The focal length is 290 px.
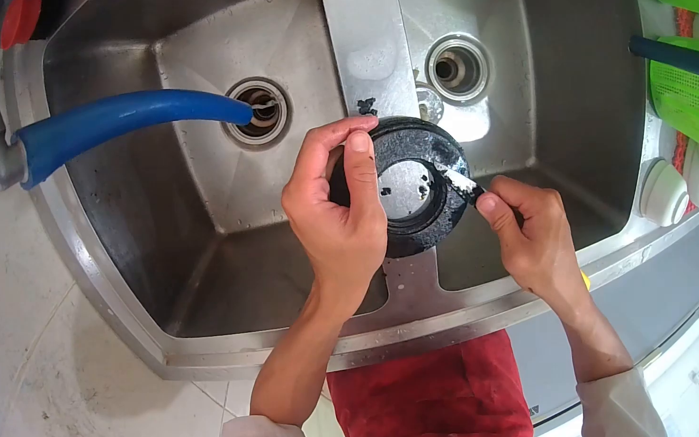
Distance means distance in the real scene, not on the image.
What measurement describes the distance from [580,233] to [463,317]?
0.198 metres

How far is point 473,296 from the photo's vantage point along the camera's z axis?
0.294 metres

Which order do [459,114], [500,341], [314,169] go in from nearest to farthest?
1. [314,169]
2. [500,341]
3. [459,114]

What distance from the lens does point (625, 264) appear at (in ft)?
0.944

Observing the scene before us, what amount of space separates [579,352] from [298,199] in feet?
1.020

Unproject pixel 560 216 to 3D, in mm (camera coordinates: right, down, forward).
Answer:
(160, -2, 180)

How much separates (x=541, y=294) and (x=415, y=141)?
0.156m

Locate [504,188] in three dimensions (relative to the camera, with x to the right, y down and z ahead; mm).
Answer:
(121, -25, 207)

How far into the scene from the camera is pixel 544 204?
0.184 m

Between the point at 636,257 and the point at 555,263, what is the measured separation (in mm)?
314

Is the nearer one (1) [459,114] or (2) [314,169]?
(2) [314,169]

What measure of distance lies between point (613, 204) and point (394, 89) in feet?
1.222

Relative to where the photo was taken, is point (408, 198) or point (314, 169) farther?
point (408, 198)

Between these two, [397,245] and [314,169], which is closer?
[314,169]

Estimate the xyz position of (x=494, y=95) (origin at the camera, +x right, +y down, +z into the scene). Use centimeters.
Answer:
(25.4, -22.2, 44.1)

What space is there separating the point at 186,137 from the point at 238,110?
0.309 meters

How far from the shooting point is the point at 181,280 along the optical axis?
0.390 meters

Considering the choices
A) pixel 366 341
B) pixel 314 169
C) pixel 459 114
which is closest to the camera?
pixel 314 169

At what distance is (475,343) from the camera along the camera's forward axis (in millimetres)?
404

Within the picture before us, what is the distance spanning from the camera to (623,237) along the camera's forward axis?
0.908ft

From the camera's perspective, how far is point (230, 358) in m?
0.330

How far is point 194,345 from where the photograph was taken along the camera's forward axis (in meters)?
0.329

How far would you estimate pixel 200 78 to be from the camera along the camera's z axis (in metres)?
0.413
